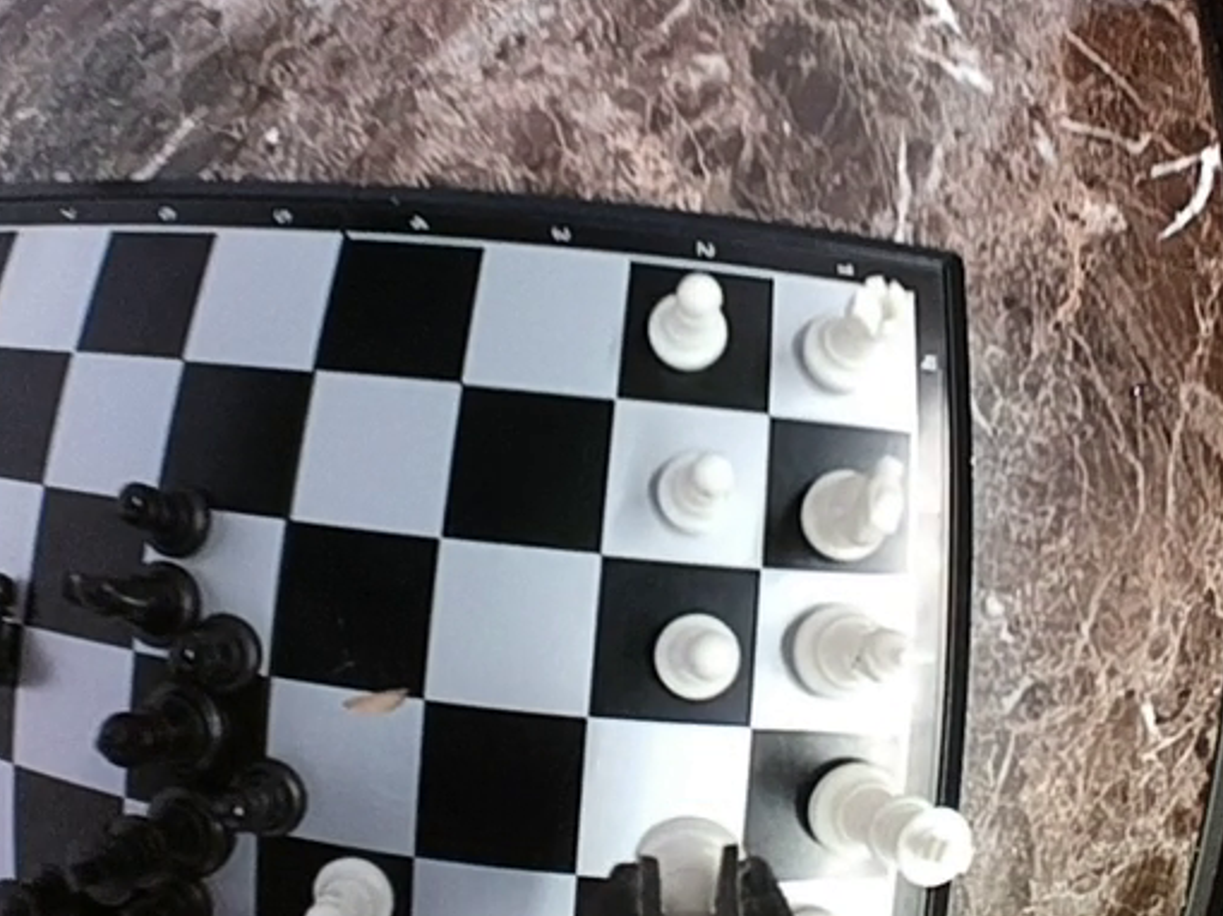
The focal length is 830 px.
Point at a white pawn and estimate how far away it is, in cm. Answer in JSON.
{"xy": [689, 332], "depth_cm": 15.8}
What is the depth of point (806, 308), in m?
0.175
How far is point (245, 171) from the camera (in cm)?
18.6
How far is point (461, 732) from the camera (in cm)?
14.7
